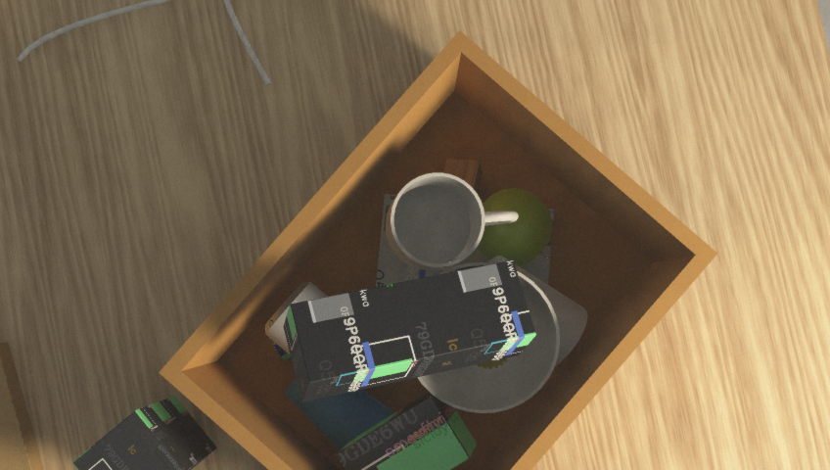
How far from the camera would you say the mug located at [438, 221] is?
1.34 meters
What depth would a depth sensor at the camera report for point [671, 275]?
1.24 meters
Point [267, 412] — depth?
1.38 meters
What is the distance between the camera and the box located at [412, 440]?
1.26 meters
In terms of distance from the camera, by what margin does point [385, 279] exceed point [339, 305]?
0.23 meters
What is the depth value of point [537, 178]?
1.43 meters
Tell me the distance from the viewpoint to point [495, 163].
1.43 meters
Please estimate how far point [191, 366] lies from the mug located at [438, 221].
0.28 meters
